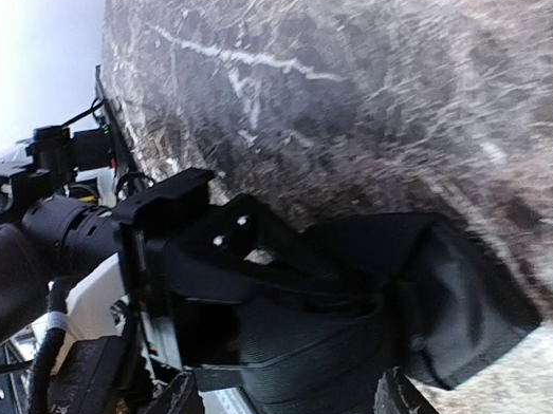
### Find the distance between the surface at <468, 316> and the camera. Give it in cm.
About 10.6 cm.

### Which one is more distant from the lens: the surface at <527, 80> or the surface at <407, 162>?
The surface at <407, 162>.

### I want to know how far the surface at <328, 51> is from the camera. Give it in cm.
About 14.4 cm.

